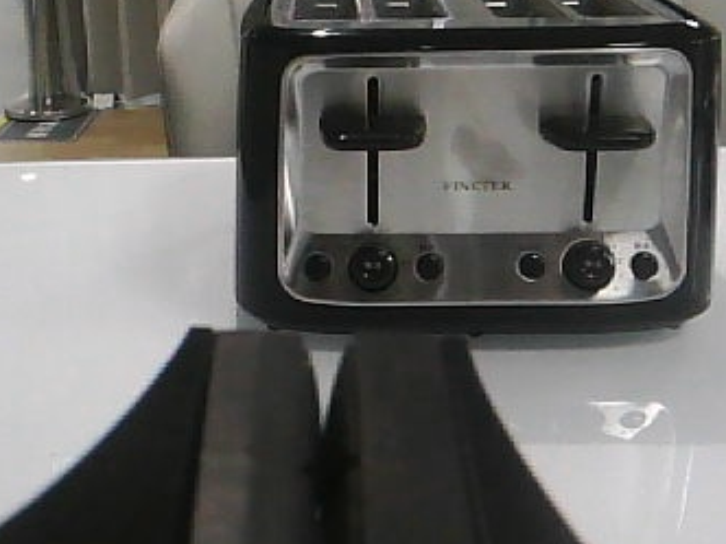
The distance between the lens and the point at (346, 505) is 9.0 centimetres.
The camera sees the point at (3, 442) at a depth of 50.5 centimetres.
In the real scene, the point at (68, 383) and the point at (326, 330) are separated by 14.0 centimetres, point to point.
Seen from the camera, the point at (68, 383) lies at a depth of 56.0 centimetres.
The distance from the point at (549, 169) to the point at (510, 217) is 3.3 centimetres.
